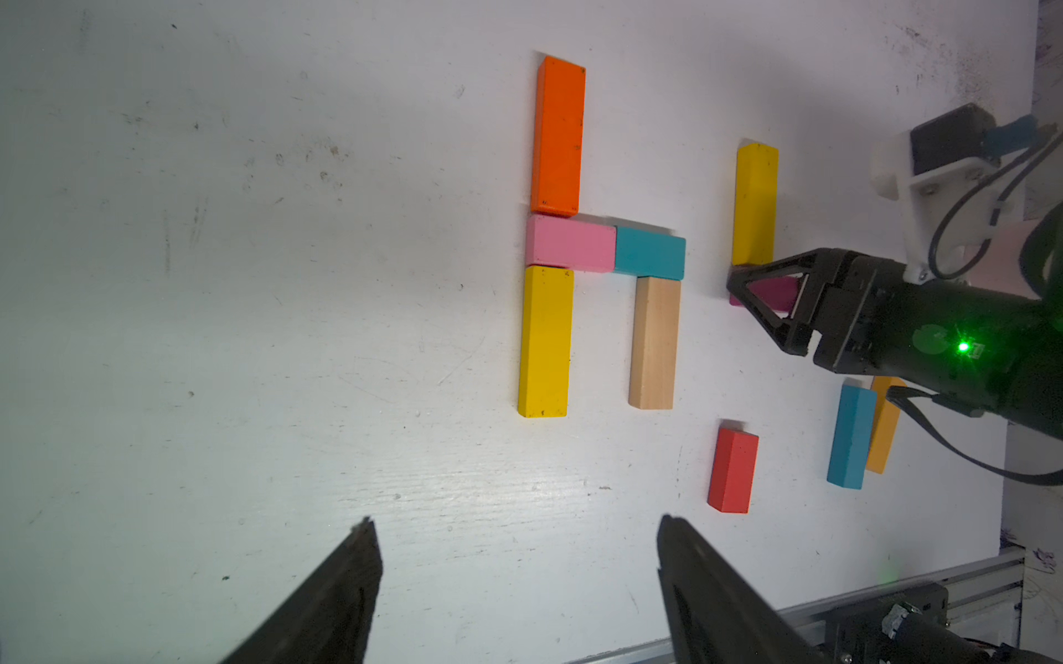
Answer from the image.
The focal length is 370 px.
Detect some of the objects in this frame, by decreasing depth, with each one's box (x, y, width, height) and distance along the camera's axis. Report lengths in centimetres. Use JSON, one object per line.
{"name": "red block", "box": [708, 428, 50, 85], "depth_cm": 29.3}
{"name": "yellow block", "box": [732, 143, 46, 123], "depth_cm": 29.3}
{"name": "natural wood block", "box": [629, 277, 52, 132], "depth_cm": 26.4}
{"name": "blue block", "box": [614, 227, 72, 54], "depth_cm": 25.5}
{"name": "pink block", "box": [525, 214, 92, 59], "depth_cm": 23.5}
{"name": "yellow block", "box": [518, 266, 56, 152], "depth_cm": 23.3}
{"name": "orange block", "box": [530, 56, 56, 161], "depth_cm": 23.2}

